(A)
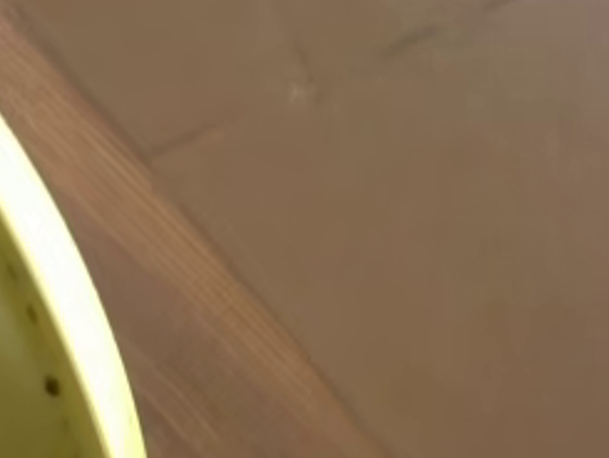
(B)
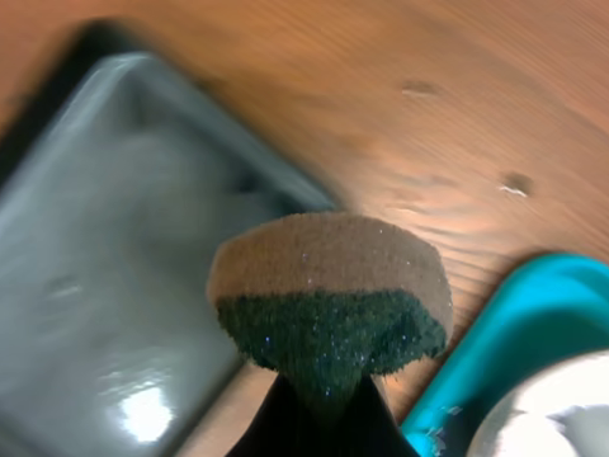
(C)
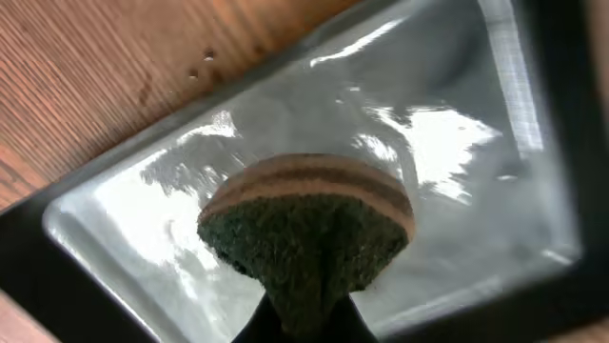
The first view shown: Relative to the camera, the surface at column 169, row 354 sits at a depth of 51cm.
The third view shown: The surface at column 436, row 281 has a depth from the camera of 18cm.
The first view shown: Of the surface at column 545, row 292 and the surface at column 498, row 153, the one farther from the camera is the surface at column 545, row 292.
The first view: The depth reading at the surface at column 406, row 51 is 48cm.
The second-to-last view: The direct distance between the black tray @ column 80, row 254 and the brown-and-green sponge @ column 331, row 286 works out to 24cm.
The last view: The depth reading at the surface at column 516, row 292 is 18cm.
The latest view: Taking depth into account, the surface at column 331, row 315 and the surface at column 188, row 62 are 13cm apart.
